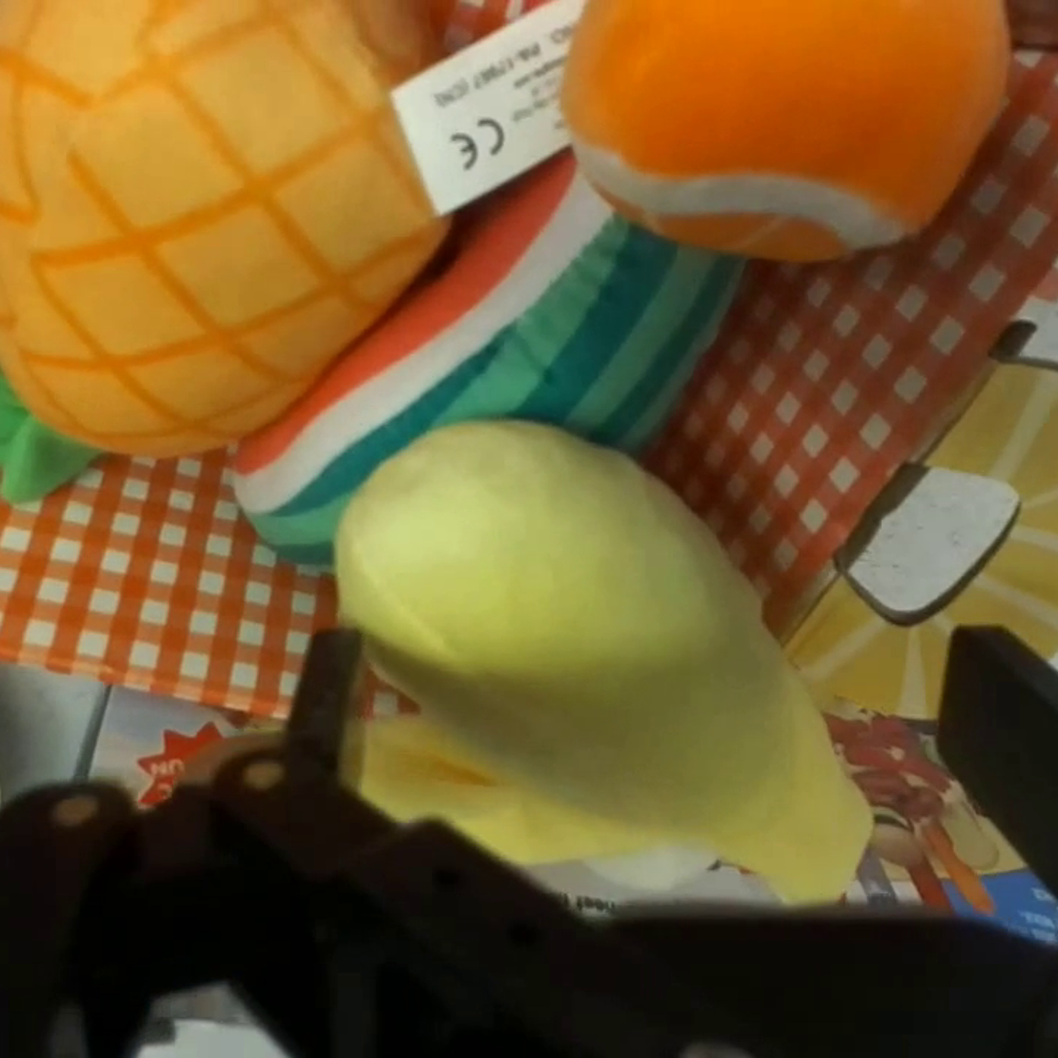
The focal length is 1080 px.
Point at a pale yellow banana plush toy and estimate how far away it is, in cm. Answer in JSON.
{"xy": [617, 736], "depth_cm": 16.2}
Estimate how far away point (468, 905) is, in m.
0.088
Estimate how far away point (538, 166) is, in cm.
17.7
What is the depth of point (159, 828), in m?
0.114
